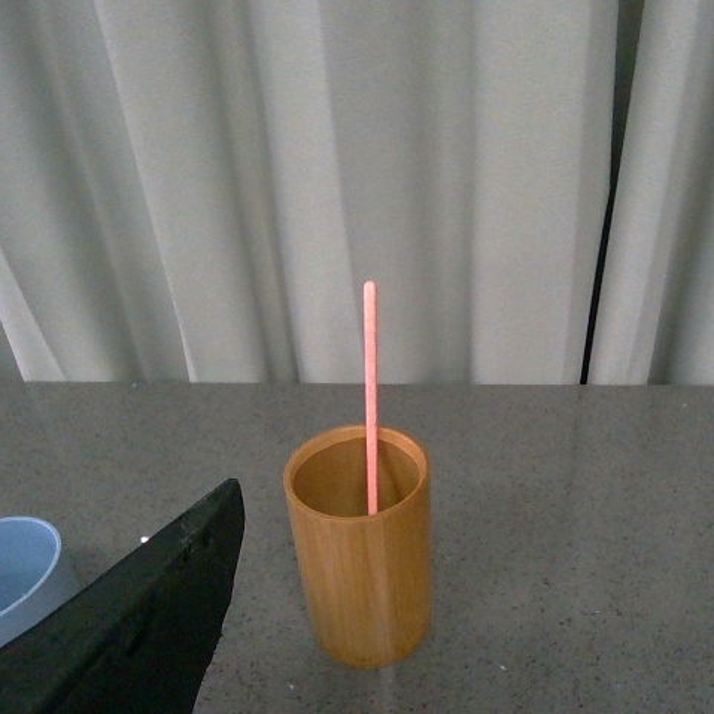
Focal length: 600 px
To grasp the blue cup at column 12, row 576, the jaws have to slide left.
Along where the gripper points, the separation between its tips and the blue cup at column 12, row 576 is 6.2 inches.
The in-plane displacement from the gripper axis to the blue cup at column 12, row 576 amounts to 9.9 inches left and 8.2 inches down.
